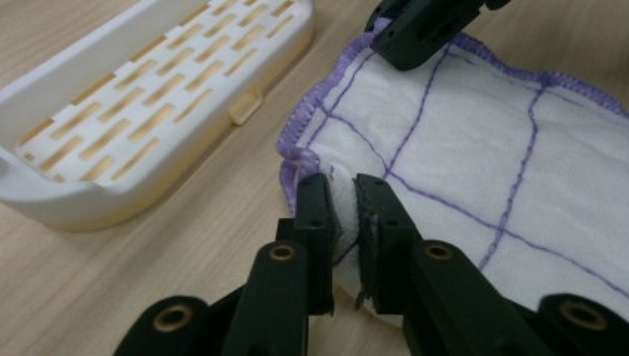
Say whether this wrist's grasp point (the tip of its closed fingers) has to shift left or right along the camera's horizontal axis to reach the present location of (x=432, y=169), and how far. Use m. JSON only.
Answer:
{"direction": "right", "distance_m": 0.028}

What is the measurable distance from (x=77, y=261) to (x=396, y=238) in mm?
111

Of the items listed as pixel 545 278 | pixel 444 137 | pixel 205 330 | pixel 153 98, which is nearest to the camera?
pixel 205 330

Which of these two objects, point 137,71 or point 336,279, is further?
point 137,71

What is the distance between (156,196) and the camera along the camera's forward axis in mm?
122

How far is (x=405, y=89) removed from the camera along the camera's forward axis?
0.135 metres

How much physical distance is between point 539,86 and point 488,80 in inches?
0.83

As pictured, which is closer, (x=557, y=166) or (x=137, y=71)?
(x=557, y=166)

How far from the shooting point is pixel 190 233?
118 mm

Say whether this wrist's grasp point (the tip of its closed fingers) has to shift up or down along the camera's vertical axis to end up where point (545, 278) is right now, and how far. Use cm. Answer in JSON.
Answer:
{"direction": "down", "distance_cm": 2.0}

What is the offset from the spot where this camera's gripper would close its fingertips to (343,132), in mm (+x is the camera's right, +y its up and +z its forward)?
(1, 24, 2)

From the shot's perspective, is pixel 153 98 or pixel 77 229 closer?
pixel 77 229

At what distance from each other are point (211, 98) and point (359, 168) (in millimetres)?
70

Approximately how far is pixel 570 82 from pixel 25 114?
0.224 m

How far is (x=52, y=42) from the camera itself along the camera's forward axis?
6.79 inches

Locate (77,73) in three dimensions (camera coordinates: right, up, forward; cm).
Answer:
(-10.0, 4.4, 13.5)

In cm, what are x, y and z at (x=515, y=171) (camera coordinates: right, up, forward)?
(6.6, 0.2, 10.5)

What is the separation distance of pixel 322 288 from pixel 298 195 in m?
0.025

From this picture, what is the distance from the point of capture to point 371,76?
0.459 feet

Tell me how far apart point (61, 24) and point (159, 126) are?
4.62 inches

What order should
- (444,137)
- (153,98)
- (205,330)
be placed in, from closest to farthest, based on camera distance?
(205,330) → (444,137) → (153,98)

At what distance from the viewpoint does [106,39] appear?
0.140 metres

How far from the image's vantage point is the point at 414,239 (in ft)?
0.238

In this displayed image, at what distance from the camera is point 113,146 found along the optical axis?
123mm

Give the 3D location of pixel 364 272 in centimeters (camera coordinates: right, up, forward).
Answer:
(1.3, -2.5, 8.5)

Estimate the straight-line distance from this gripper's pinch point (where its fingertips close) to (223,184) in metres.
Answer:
0.049

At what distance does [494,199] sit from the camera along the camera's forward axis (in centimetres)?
9.9
